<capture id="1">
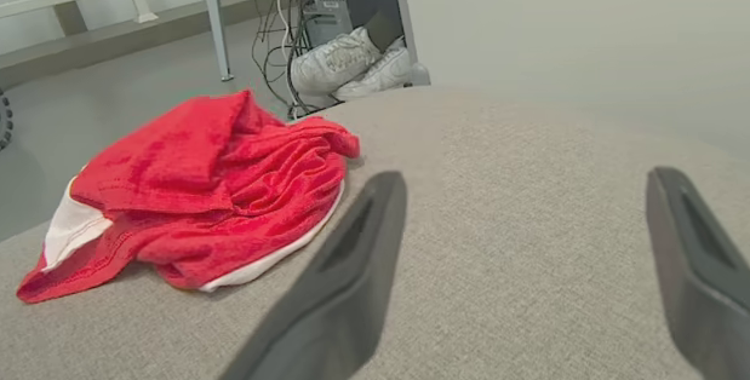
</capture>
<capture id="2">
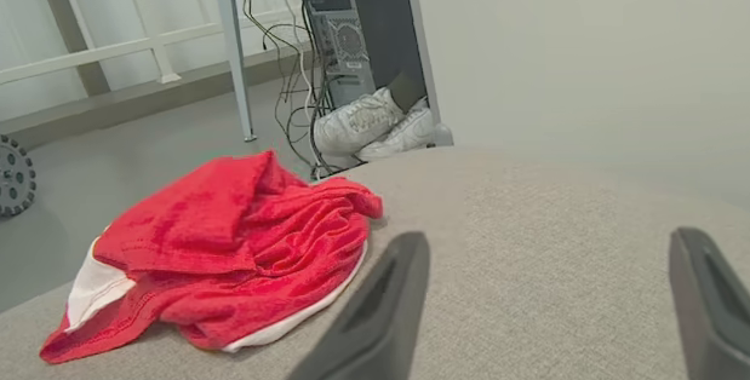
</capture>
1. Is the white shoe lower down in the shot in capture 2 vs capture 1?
yes
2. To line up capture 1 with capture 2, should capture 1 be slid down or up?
down
